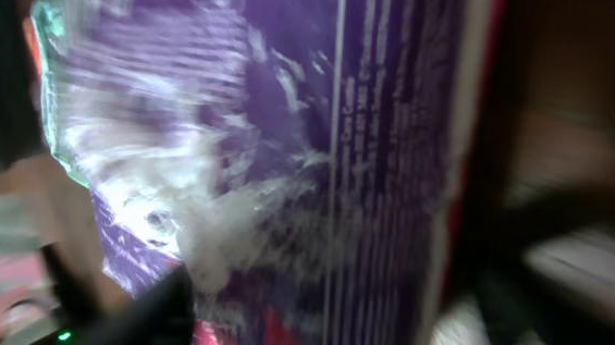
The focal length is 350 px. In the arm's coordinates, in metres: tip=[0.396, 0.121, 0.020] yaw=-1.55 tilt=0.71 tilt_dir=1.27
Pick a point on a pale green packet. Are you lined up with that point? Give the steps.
Pale green packet: pixel (46, 11)
Going straight down, the gripper lands at: (323, 277)
Gap right in the picture ≈ -0.132 m
Gap up in the picture ≈ 0.078 m
Picture right, in the arm's axes = (cos(yaw), sin(yaw)) = (cos(-1.55), sin(-1.55)) = (0.021, -1.000)
Picture up, in the arm's axes = (-sin(yaw), cos(yaw)) = (1.000, 0.021)
Move = gap right × picture right + gap up × picture up = -0.132 × (0.021, -1.000) + 0.078 × (1.000, 0.021) = (0.075, 0.134) m
New position = tip + move = (0.396, 0.121) + (0.075, 0.134) = (0.471, 0.255) m
Length of the move = √(0.075² + 0.134²) = 0.154 m
Lined up (within 0.02 m)? 0.154 ≥ 0.02, so no
